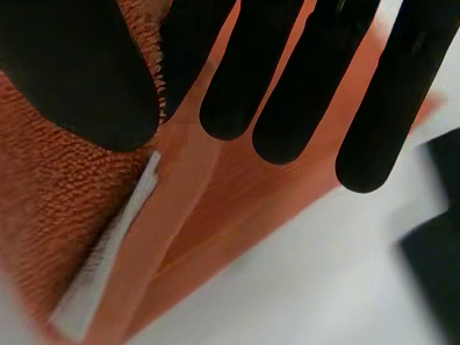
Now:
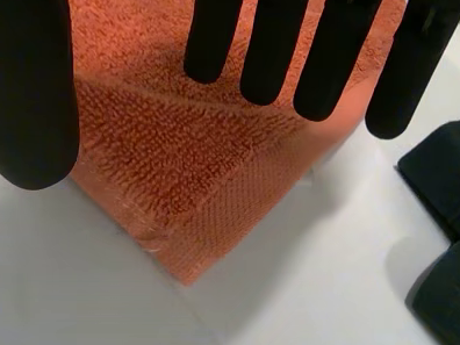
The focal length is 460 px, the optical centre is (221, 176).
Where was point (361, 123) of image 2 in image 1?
hidden
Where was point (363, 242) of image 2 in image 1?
[373, 203]
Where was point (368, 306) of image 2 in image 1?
[363, 245]
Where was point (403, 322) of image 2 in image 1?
[384, 258]
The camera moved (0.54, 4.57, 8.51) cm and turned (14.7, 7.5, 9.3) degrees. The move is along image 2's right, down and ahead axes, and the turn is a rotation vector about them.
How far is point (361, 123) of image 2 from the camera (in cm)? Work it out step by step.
In image 1: hidden, so can't triangulate
Depth ≈ 22.9 cm
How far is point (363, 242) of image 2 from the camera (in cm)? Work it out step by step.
In image 1: (373, 203)
Lens distortion: small
Without the rotation = (373, 203) rotated by (-14.7, -7.5, -9.3) degrees = (325, 302)
Disparity in y = 302 - 242 = 60 px
Pixels from centre = 302 - 176 = 126 px
Depth = (focal length · move down - pixels from centre · move ahead) / disparity = (460 · 4.57 - 126 · 8.51) / 60 = (2102.2 - 1072.26) / 60 = 1029.94 / 60 = 17.2 cm
